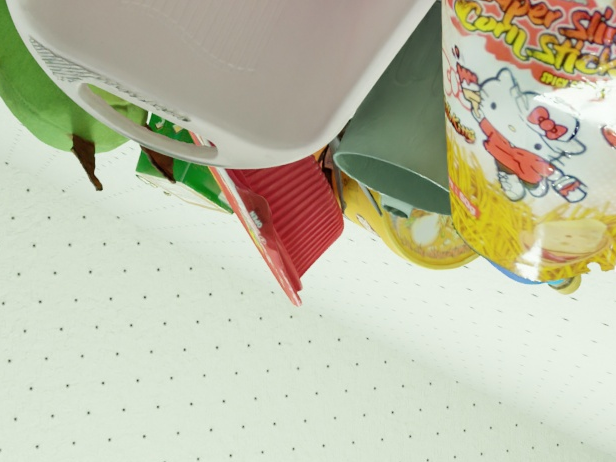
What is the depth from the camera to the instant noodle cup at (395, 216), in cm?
69.8
